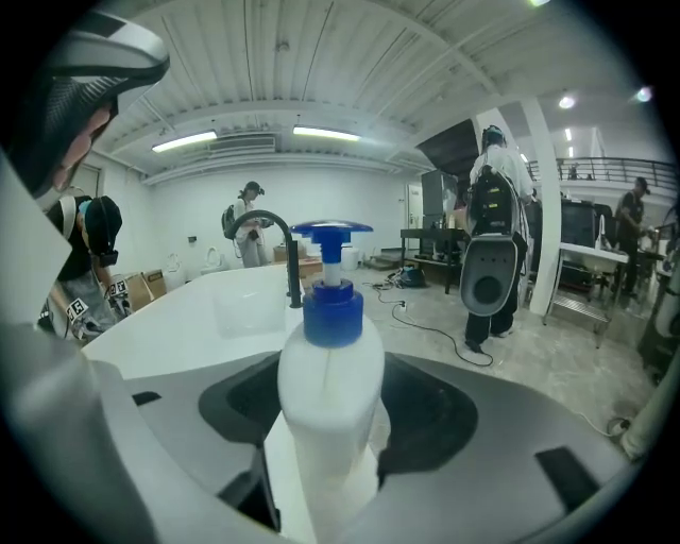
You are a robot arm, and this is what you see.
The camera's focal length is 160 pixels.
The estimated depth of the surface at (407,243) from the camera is 4.4 m.
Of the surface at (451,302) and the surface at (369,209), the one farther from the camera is the surface at (369,209).
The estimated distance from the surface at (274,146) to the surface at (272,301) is 3.0 m.
